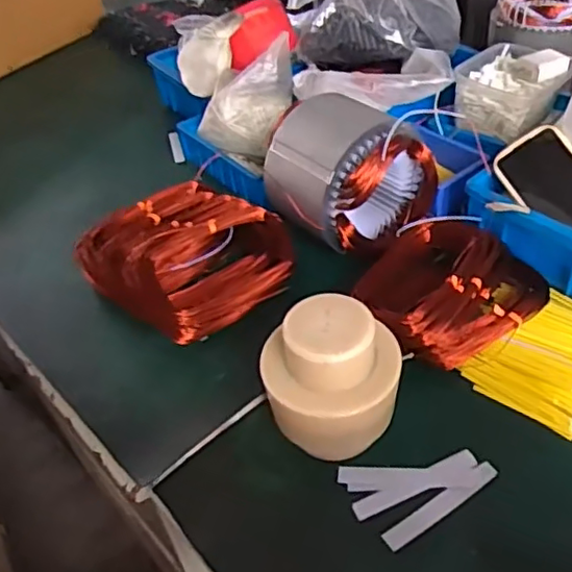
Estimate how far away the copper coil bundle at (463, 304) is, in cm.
64.8
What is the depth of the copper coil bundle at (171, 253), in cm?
70.2
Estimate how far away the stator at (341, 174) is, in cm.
70.4
